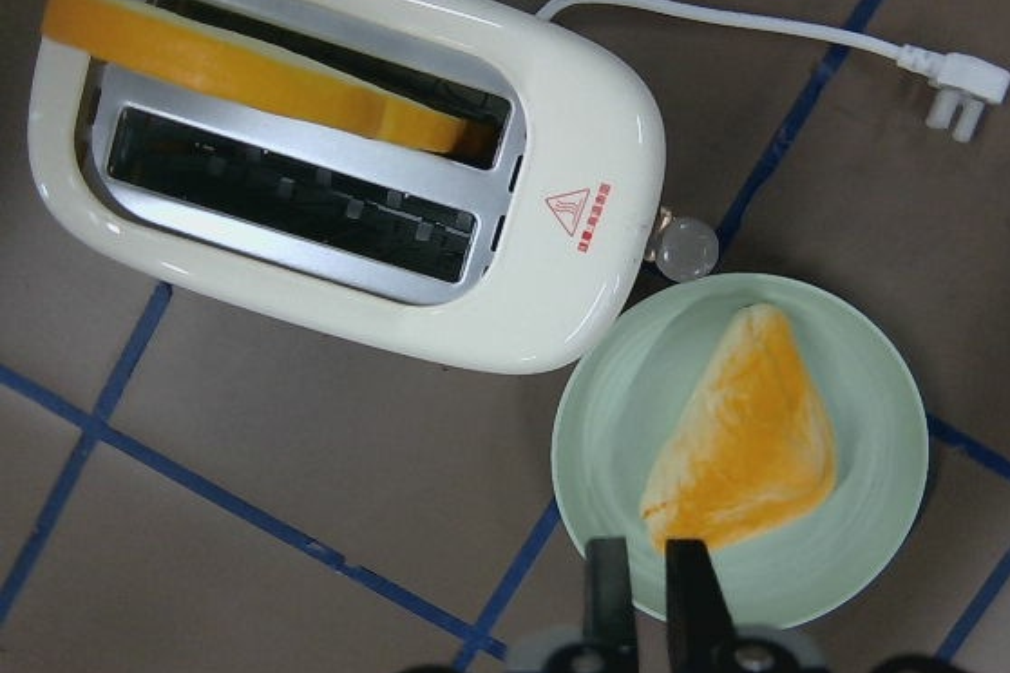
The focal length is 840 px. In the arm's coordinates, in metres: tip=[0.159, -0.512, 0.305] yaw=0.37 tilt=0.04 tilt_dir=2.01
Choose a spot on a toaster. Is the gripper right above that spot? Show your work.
Toaster: pixel (473, 237)
Spot straight below the gripper: (609, 360)
Gap right in the image ~ -0.050 m
Gap up in the image ~ 0.068 m
Image right, in the arm's axes = (cos(yaw), sin(yaw)) = (cos(0.37), sin(0.37)) = (0.932, 0.362)
Image up, in the arm's axes = (-sin(yaw), cos(yaw)) = (-0.362, 0.932)
Move = gap right * image right + gap up * image up = -0.050 * (0.932, 0.362) + 0.068 * (-0.362, 0.932) = (-0.071, 0.045) m
Goal = tip + move = (0.159, -0.512) + (-0.071, 0.045) = (0.088, -0.467) m
Length of the move = sqrt((-0.071)**2 + 0.045**2) = 0.084 m
Lined up (within 0.02 m)? 0.084 >= 0.02, so no
